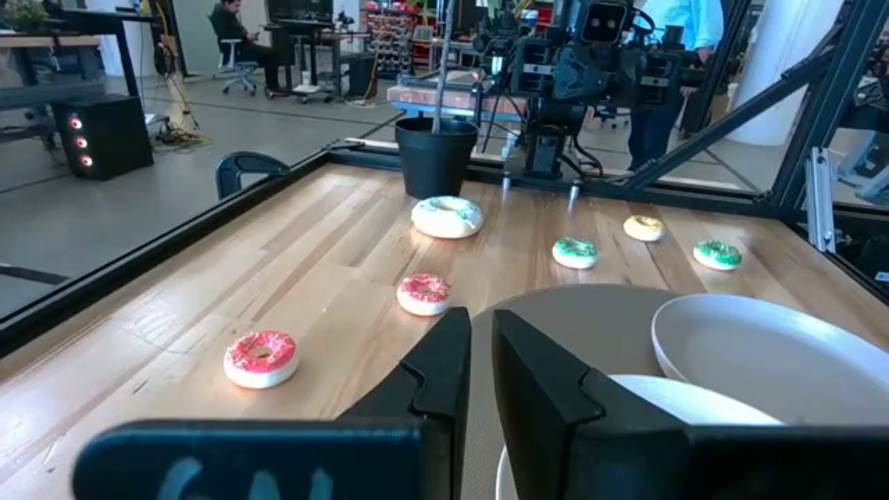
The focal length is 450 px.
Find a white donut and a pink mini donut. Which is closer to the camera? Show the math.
White donut: pixel (446, 215), depth ≈ 56.0 cm
Pink mini donut: pixel (260, 361), depth ≈ 31.9 cm
Comparison: 31.9 < 56.0
Closer: pink mini donut
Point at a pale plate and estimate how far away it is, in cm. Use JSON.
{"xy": [752, 349], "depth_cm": 38.1}
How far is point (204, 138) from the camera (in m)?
3.713
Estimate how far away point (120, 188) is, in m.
2.929
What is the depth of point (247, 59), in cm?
446.9
